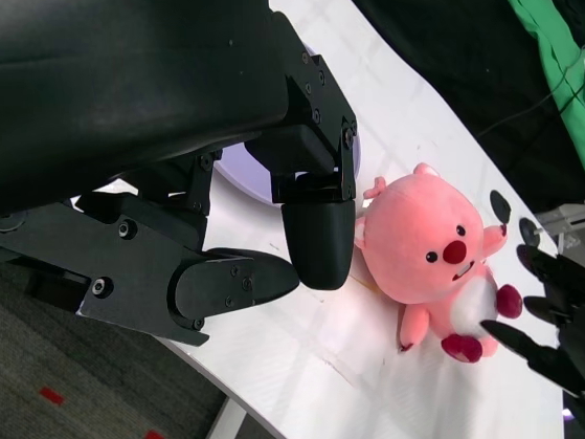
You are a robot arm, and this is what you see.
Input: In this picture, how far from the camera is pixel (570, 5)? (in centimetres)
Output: Approximately 105.7 centimetres.
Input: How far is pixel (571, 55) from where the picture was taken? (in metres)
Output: Close to 0.983 metres.
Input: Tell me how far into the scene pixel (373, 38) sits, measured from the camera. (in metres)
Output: It's about 0.595 metres away.
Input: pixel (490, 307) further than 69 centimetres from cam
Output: no
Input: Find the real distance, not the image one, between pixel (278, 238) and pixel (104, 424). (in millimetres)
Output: roughly 678 millimetres
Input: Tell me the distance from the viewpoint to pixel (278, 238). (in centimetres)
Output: The depth is 36.6 centimetres.
